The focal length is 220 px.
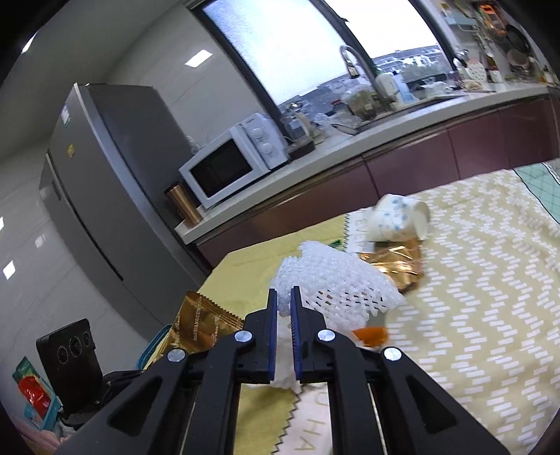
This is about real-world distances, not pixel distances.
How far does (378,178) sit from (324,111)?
679 mm

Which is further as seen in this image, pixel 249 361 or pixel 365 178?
pixel 365 178

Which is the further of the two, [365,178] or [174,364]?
[365,178]

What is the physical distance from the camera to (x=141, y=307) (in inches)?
40.31

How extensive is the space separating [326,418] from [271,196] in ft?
2.146

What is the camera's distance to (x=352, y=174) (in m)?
0.622

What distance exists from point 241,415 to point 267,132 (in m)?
0.876

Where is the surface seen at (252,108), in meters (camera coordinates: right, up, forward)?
(-0.160, 0.748, 1.028)

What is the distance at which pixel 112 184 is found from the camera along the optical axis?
0.636 metres

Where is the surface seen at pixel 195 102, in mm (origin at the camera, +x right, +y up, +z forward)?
(-516, 844, 1019)

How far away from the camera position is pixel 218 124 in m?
1.083

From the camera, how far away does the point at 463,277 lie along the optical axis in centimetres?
16.6

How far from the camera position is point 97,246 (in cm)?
84.0

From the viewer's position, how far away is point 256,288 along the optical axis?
0.373 meters

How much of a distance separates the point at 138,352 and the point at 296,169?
1596 mm

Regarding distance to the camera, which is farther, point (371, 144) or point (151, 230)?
point (151, 230)

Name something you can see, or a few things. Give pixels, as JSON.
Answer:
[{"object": "foam net", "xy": [333, 280]}]

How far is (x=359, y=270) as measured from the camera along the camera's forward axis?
0.164 metres
